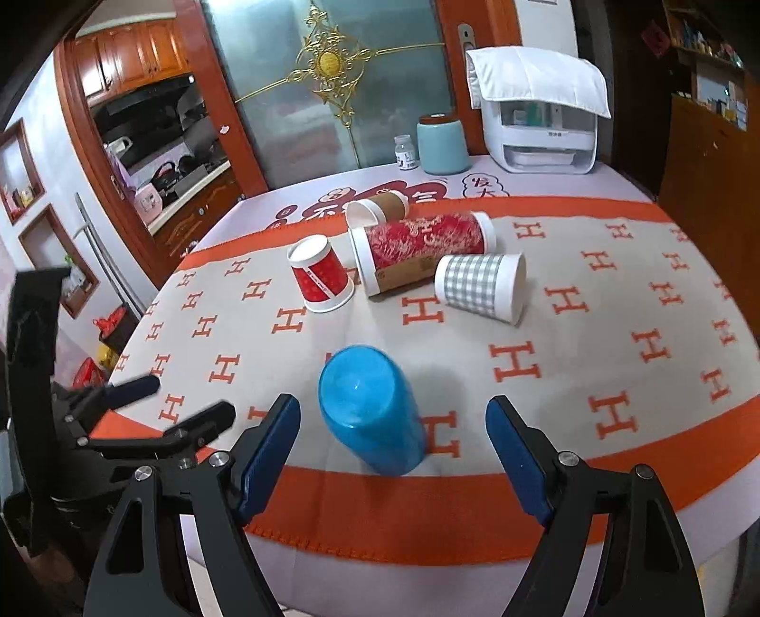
Suppose someone rolled the grey checked cup located at (479, 285) directly at the red paper cup located at (320, 275). Would it head toward the left or right of the photo?
=> left
Which direction would be a mistaken instruction for sliding from the teal canister over to the red paper cup located at (320, 275) in this image, left or right?
=> right
If the image is covered over from the bottom upward, is the tall red patterned cup located at (420, 251) hidden before the teal canister?
=> yes
Taking the top-left corner as the origin, which would have the minimum y pixel coordinate, the tall red patterned cup located at (420, 251) or the teal canister?
=> the teal canister
